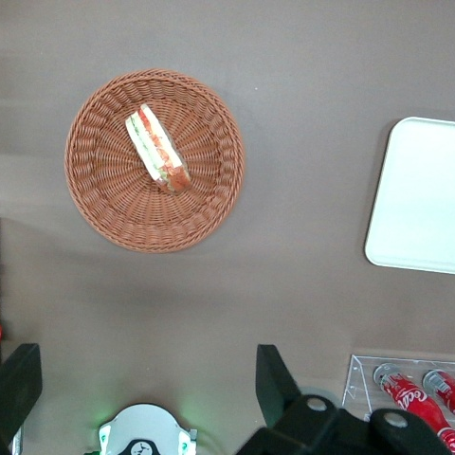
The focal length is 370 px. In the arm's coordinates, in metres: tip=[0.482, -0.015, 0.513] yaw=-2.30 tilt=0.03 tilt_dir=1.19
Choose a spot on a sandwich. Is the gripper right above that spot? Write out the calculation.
Sandwich: pixel (154, 150)
Going straight down, the gripper lands at: (177, 212)
Offset right in the picture ~ -0.028 m
Offset up in the picture ~ 0.105 m
Picture right, in the arm's axes = (cos(yaw), sin(yaw)) = (cos(-2.30), sin(-2.30)) = (-0.666, -0.746)
Picture up, in the arm's axes = (-sin(yaw), cos(yaw)) = (0.746, -0.666)
Move = offset right * picture right + offset up * picture up = -0.028 * (-0.666, -0.746) + 0.105 * (0.746, -0.666) = (0.097, -0.049) m
Goal = tip + move = (0.482, -0.015) + (0.097, -0.049) = (0.579, -0.064) m
Distance to move = sqrt(0.097**2 + (-0.049)**2) = 0.109 m
Lined up (within 0.02 m)? 0.109 >= 0.02, so no
